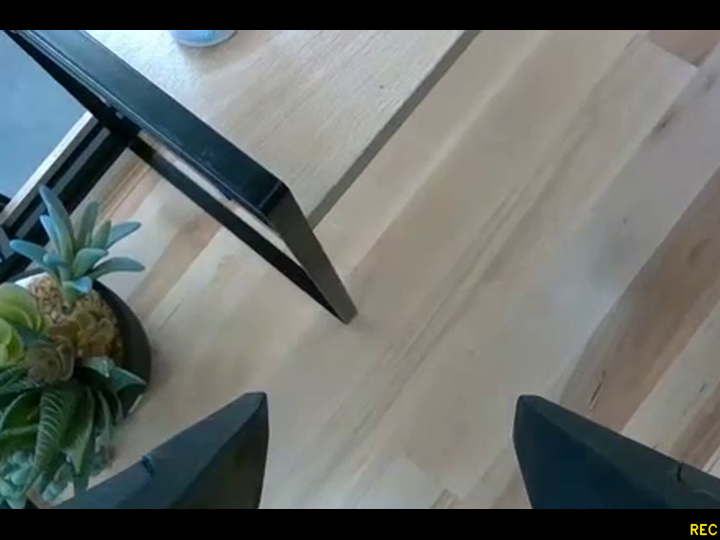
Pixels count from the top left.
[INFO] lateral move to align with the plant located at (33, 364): left by 15.6 cm
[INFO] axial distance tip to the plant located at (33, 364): 12.3 cm
